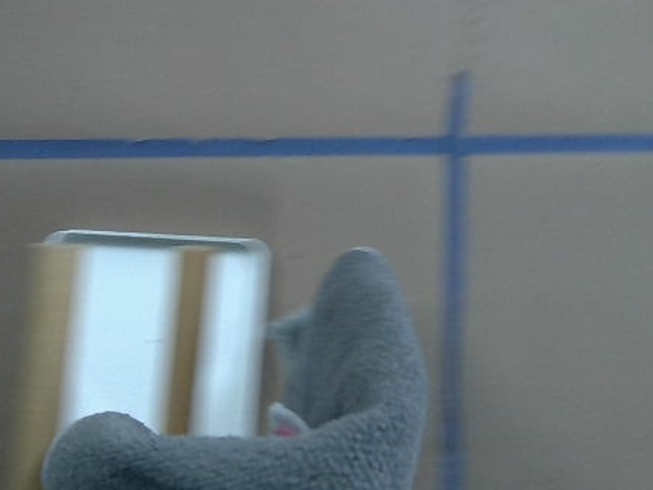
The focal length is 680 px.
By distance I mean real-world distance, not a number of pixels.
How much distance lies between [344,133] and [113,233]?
0.412 feet

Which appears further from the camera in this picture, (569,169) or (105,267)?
(569,169)

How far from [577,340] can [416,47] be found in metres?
0.172

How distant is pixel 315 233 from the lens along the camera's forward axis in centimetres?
34.5

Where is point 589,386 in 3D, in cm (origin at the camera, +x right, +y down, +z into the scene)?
(13.6, 7.3, 36.4)

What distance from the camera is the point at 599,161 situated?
362 millimetres

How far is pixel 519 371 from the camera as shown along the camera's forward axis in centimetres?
35.9

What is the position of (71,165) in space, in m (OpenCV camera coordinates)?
(-0.126, -0.039, 0.331)

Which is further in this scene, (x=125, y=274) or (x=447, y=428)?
(x=447, y=428)

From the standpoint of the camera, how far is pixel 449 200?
13.90 inches

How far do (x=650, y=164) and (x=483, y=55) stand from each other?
0.105 metres

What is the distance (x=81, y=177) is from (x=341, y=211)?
0.428 feet

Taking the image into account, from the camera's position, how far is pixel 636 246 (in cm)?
36.6

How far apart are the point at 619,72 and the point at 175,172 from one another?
23.5cm

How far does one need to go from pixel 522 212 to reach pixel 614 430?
0.124 metres

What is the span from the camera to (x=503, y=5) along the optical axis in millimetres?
354

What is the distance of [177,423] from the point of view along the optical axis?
337 mm

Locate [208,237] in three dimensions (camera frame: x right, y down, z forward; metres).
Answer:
(-0.059, -0.004, 0.339)

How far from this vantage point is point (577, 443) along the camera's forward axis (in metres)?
0.364

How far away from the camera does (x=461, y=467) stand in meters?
0.356

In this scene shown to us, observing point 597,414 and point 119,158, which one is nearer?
point 119,158
